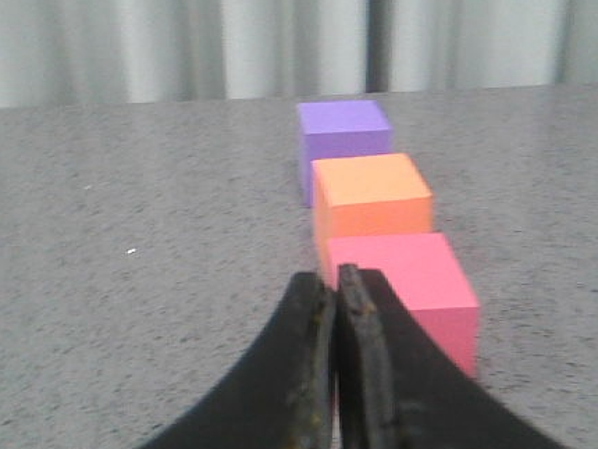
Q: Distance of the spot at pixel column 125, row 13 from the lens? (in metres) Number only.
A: 0.649
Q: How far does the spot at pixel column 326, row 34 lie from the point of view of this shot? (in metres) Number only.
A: 0.694
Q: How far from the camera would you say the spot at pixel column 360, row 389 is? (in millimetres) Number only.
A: 92
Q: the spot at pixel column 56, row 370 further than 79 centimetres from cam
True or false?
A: false
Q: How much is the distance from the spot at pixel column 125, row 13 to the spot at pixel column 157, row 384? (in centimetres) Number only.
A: 42.1
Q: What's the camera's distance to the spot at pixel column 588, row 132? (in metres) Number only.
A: 0.610
